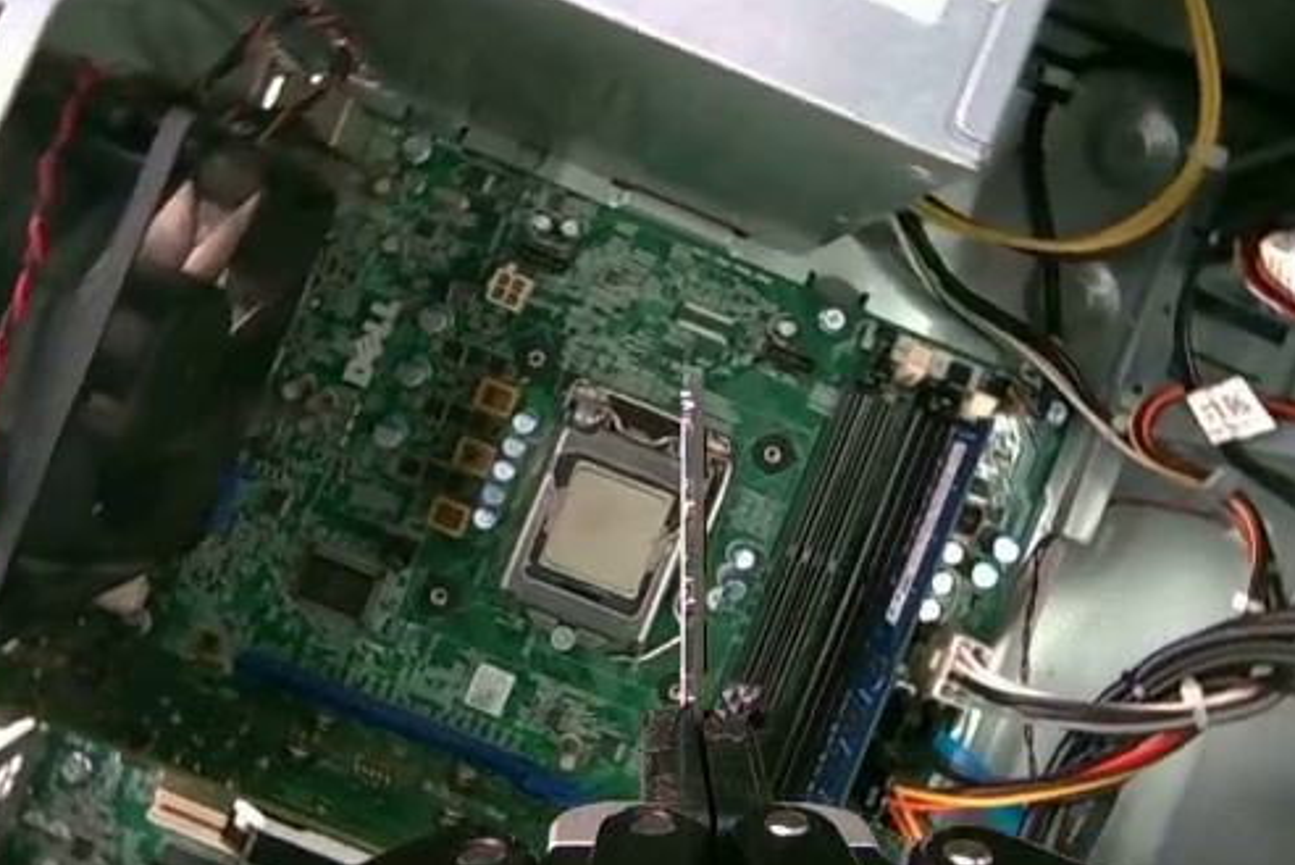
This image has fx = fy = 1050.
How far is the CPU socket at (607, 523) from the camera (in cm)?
30.3
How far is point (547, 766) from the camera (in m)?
0.303
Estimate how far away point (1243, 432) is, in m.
0.239
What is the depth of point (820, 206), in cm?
23.9
